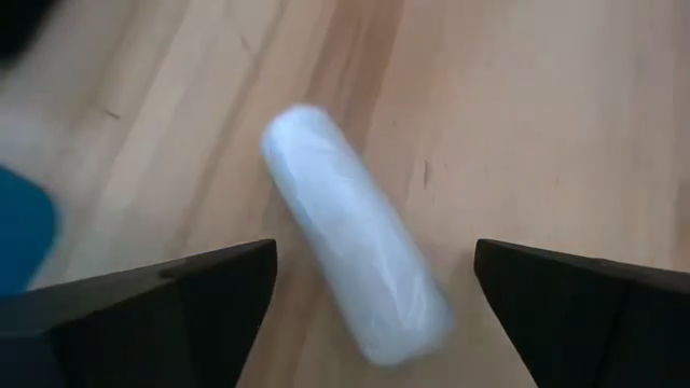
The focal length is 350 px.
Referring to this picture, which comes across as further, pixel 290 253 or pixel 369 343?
pixel 290 253

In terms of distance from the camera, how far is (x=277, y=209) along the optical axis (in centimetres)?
12.0

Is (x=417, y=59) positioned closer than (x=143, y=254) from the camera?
No

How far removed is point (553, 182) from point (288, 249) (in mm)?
95

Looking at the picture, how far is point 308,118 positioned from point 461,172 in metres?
0.06

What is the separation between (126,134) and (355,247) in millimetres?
98

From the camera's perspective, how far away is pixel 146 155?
0.13 m

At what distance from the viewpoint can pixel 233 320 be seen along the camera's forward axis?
8.0 cm

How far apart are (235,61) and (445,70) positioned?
0.08 metres

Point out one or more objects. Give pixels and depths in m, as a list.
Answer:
- white roll [357, 268]: 0.094 m

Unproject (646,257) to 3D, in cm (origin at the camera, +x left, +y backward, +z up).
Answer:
(-9.8, -11.4, -2.0)

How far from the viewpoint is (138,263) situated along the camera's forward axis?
0.375 ft

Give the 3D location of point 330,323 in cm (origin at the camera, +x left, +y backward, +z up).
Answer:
(0.5, -10.9, -4.0)

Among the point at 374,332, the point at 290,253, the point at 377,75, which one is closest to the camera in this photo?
the point at 374,332

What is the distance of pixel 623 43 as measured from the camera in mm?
139

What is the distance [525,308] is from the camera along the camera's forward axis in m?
0.09

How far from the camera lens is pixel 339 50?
5.48 inches

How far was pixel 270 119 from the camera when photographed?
0.13m
